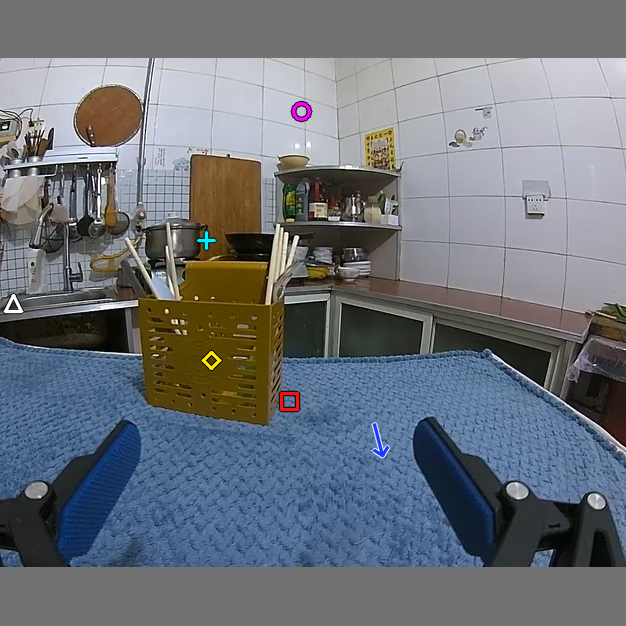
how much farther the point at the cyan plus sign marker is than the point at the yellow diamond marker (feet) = 4
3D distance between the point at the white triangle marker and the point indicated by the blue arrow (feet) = 5
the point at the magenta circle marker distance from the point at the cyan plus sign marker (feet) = 4
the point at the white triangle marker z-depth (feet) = 3
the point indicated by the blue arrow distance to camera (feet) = 1
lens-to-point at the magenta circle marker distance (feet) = 6
